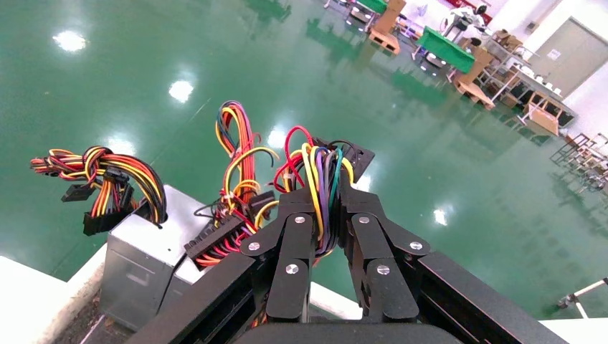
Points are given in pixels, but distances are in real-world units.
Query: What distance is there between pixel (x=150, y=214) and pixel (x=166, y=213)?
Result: 1.6 cm
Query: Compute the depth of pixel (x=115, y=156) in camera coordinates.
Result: 32.1 cm
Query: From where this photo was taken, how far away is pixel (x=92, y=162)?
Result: 31.1 cm
